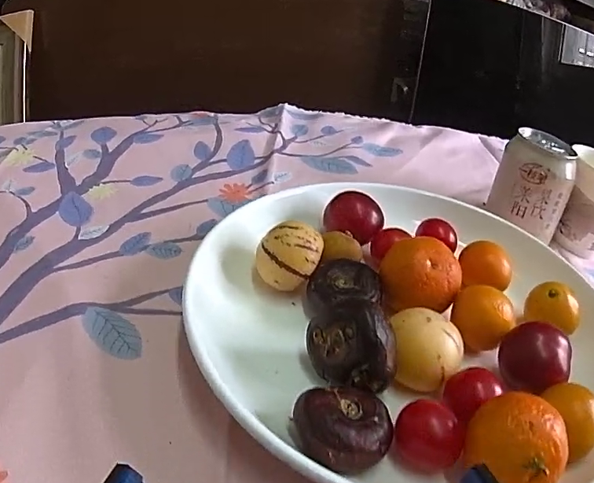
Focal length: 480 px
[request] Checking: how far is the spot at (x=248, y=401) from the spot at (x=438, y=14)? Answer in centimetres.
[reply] 99.0 cm
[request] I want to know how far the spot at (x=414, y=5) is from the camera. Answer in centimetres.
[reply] I'd estimate 100.3 cm.
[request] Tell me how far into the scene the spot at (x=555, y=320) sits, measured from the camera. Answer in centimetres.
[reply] Roughly 25.3 cm.
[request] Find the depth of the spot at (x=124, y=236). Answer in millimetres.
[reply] It's 323 mm away.
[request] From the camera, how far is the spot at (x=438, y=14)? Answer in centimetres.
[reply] It's 94.1 cm away.
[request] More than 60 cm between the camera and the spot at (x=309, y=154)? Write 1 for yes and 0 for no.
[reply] 0
